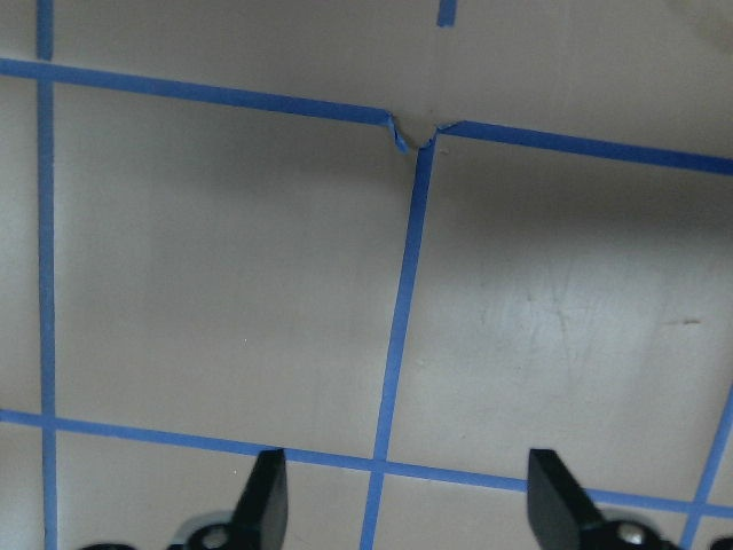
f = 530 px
Q1. does pixel column 344, row 248 sit further than 10 centimetres away from the lens
Return a boolean.
A1. true

Q2. Checking: how far is pixel column 305, row 468 from my camera right now?
A2. 38.8 centimetres

Q3. How far are pixel column 325, row 463 and pixel column 212, row 328 from each other?
A3. 12.9 centimetres

Q4. Is pixel column 419, row 478 more in the foreground than pixel column 156, row 166? Return a boolean.
A4. false

Q5. For this image, determine the depth of pixel column 325, row 463.
A5. 38.7 centimetres

